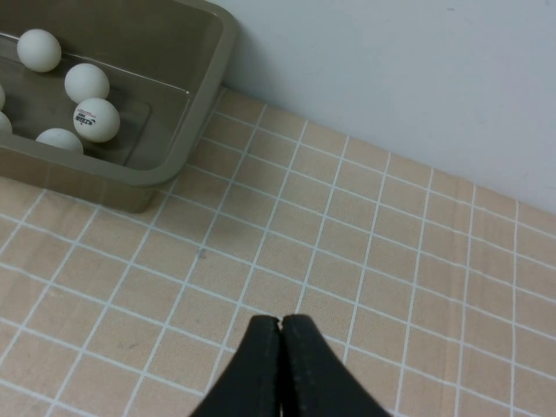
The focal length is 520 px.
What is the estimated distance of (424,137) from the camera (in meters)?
0.547

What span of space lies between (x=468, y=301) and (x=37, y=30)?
47.5 centimetres

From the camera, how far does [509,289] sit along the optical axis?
501 mm

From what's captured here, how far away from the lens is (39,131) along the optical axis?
47.3 centimetres

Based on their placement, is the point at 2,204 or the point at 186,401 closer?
the point at 186,401

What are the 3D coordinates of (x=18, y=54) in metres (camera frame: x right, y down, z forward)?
(-0.249, -0.148, 0.501)

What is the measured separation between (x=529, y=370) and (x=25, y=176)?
1.494 ft

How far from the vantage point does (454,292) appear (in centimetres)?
48.5

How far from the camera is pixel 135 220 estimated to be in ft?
1.477

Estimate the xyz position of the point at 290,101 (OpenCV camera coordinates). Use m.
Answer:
(0.013, -0.114, 0.562)

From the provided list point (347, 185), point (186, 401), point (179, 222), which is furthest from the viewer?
point (347, 185)

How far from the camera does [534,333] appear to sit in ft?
1.573

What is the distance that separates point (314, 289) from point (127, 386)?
0.170 metres

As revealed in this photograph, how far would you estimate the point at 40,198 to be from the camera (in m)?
0.441

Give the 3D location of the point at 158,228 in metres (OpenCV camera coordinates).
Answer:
(-0.104, 0.017, 0.452)

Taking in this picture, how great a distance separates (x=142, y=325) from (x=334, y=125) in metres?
0.297

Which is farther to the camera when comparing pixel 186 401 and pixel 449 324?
pixel 449 324

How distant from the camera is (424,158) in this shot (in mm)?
568

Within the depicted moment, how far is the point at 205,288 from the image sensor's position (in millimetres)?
430

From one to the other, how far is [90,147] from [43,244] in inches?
4.08

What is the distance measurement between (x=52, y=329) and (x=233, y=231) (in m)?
0.167

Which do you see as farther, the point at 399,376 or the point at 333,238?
the point at 333,238

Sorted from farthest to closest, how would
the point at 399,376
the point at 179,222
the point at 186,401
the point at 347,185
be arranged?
the point at 347,185 → the point at 179,222 → the point at 399,376 → the point at 186,401
